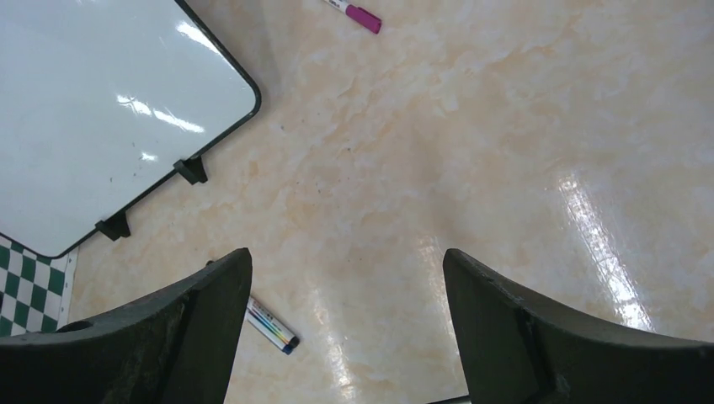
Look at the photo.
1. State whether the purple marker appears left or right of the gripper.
right
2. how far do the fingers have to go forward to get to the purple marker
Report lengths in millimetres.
approx. 283 mm
